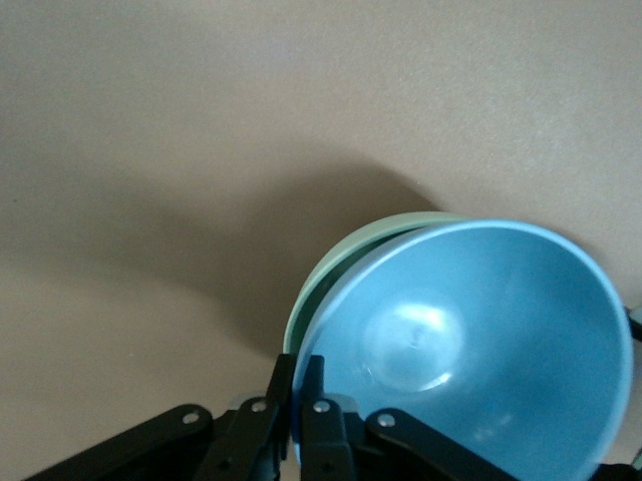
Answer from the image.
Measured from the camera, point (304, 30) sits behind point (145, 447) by 7.5 centimetres.
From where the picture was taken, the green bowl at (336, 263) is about 17.0 centimetres away.
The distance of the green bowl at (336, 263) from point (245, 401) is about 7.0 centimetres.
